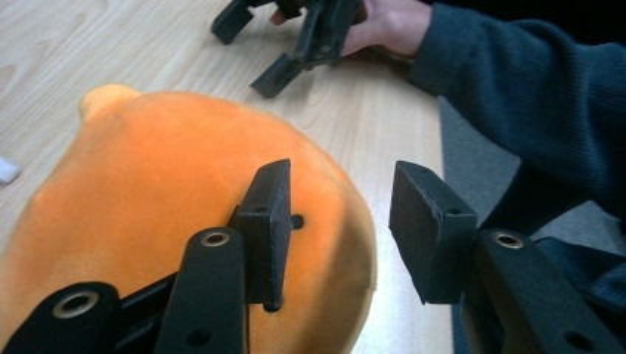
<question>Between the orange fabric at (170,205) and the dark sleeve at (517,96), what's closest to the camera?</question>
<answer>The orange fabric, by the look of it.</answer>
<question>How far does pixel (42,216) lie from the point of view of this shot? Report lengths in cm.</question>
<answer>I'd estimate 10.4 centimeters.</answer>
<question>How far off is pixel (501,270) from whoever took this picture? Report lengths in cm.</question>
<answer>Maybe 6.0 centimeters.</answer>
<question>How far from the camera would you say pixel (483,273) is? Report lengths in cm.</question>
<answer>6.6 centimeters.</answer>
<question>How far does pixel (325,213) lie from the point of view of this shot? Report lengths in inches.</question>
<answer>Somewhere near 4.2 inches.</answer>
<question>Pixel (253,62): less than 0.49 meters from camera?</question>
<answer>yes</answer>
